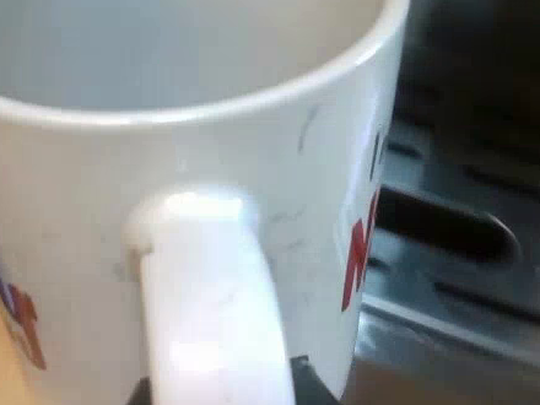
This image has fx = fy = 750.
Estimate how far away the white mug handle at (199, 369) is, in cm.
9.2
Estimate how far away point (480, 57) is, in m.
0.263
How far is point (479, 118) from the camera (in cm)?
25.8
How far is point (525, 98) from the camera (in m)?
0.263
